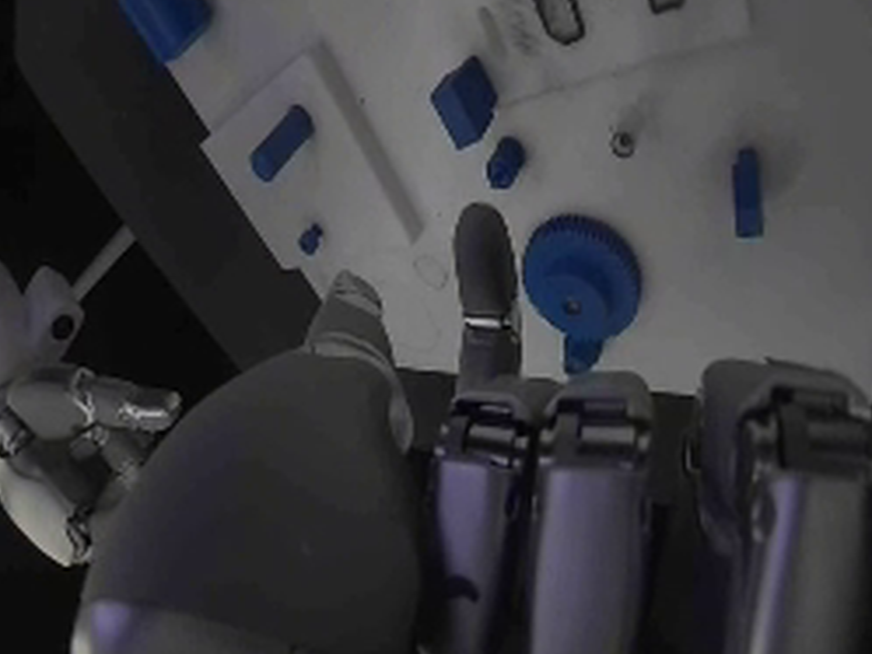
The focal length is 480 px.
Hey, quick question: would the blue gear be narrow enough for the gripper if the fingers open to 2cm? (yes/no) No.
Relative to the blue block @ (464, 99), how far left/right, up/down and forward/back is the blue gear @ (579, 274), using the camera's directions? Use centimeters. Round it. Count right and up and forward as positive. [5, -5, 3]
